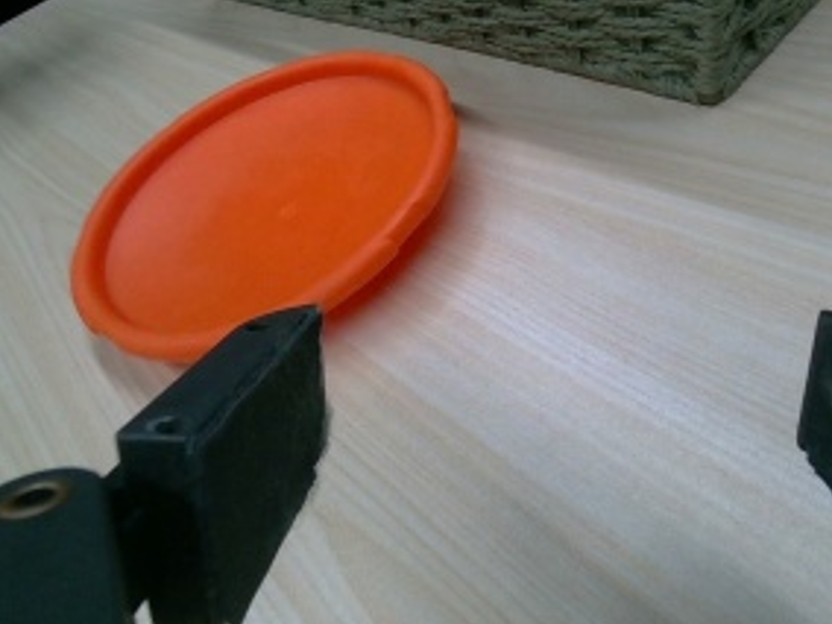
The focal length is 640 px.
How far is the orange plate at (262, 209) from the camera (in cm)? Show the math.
True span ≈ 14.5 cm
Edges: (71, 276), (454, 130)
Apparent span = √((454 - 71)² + (276 - 130)²) = 410 px
Depth = focal length · true span / apparent span = 640 · 14.5 / 410 = 22.6 cm
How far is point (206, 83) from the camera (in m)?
0.35
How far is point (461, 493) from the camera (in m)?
0.16
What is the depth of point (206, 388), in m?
0.07
